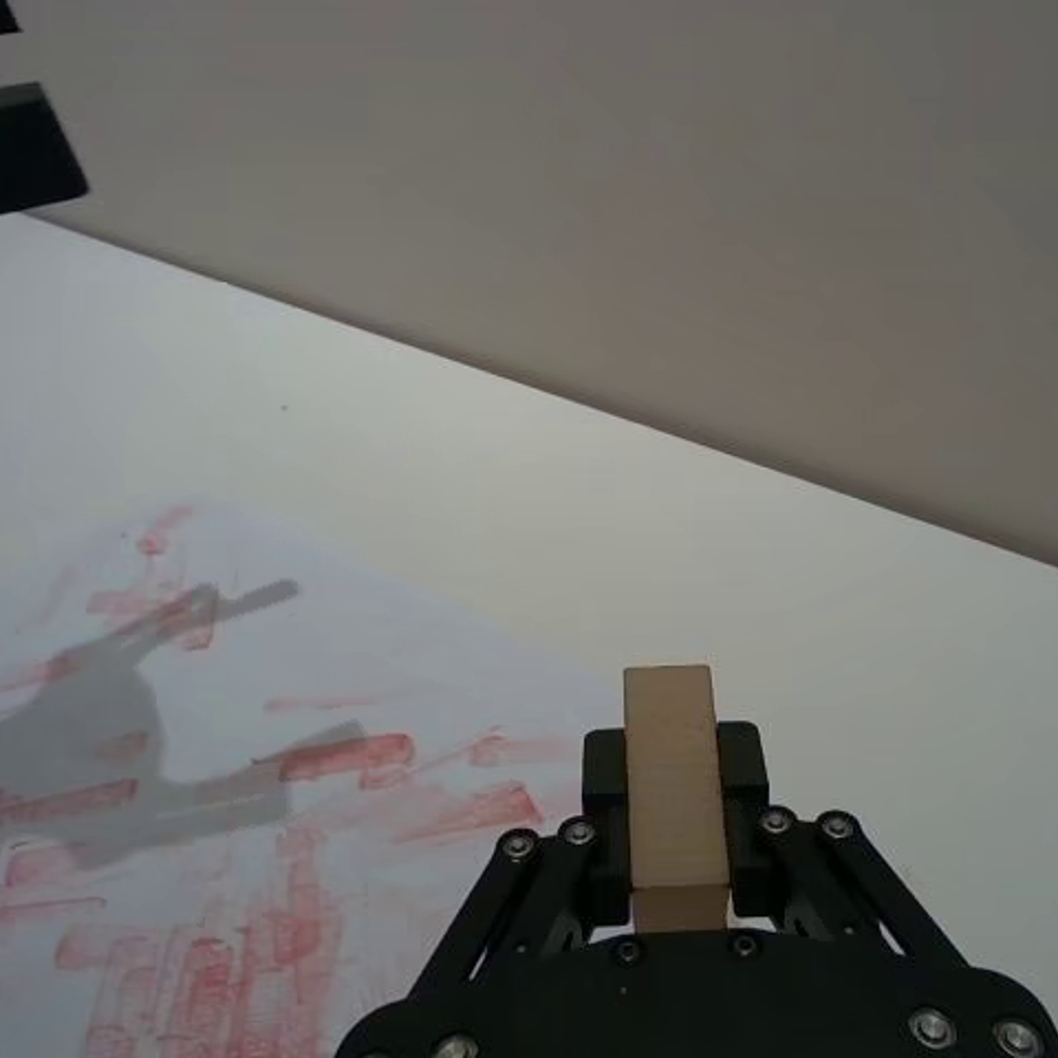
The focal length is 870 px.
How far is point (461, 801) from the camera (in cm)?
27.1
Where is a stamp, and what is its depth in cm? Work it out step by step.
Position in the image: (677, 799)
Opposite edges: (629, 800), (722, 795)
Size in the image = √((722 − 629)² + (800 − 795)²) = 93 px
Actual size ≈ 1.6 cm
Depth = focal length × actual size ÷ size in the image = 870 × 1.6 ÷ 93 = 15.0 cm
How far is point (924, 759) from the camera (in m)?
0.290
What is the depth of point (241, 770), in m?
0.277
